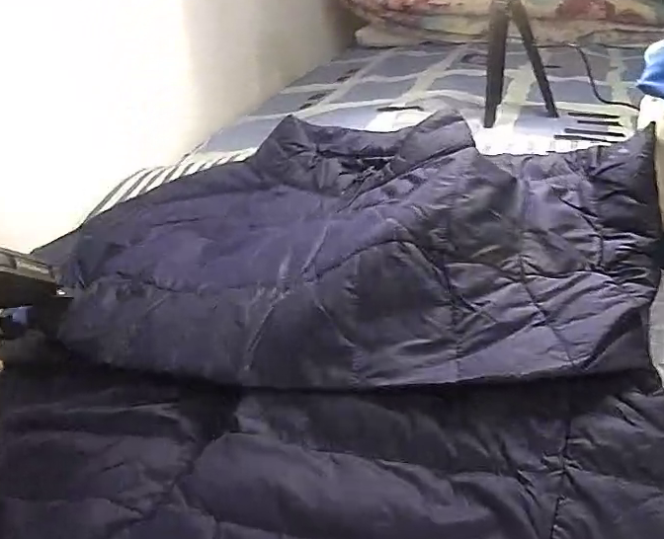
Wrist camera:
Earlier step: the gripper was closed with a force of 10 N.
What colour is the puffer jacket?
The puffer jacket is dark navy blue.
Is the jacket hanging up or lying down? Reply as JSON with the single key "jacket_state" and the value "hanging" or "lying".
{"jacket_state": "lying"}
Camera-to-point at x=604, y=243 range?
0.373 metres
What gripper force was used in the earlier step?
10 N
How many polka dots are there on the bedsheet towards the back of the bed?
The bedsheet there has a checked pattern, not polka dots.
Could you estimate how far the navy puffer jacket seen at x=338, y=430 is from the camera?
0.311 metres
